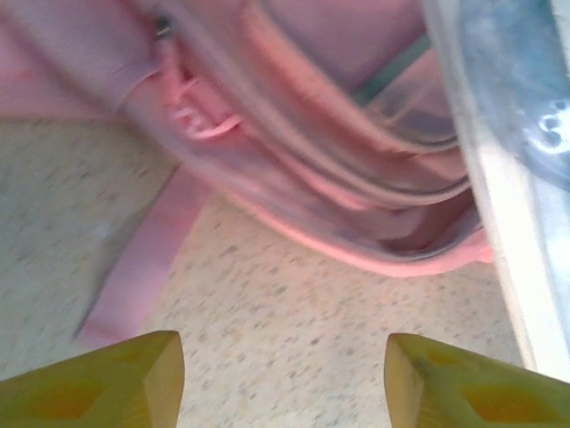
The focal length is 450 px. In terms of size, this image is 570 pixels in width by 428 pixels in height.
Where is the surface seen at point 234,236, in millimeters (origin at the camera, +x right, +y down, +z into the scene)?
(-30, 13, 269)

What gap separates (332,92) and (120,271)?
144 millimetres

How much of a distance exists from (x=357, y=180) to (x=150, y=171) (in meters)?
0.117

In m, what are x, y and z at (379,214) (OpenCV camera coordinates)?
(0.051, 0.000, 0.246)

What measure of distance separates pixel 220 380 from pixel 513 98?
0.664ft

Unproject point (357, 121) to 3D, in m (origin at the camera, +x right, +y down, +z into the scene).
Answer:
(0.036, -0.046, 0.223)

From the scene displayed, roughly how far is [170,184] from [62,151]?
2.37 inches

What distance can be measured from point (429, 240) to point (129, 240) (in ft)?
0.548

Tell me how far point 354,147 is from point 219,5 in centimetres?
9.9

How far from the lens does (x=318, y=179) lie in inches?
9.12

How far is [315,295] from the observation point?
281mm

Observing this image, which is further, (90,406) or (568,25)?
(568,25)

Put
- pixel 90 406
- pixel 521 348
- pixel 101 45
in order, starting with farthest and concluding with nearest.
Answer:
pixel 101 45 > pixel 521 348 > pixel 90 406

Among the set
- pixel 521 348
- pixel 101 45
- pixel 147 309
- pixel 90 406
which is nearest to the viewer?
pixel 90 406

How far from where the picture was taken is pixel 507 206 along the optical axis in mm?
126

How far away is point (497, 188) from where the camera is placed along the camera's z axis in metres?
0.125

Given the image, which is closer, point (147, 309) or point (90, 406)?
point (90, 406)

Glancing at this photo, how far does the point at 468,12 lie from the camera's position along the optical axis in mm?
115

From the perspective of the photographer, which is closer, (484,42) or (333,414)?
(484,42)

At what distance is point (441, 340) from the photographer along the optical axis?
0.309 m

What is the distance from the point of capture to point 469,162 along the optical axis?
0.127 meters

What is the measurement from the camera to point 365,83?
0.227m

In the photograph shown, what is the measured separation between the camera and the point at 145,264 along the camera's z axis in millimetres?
246
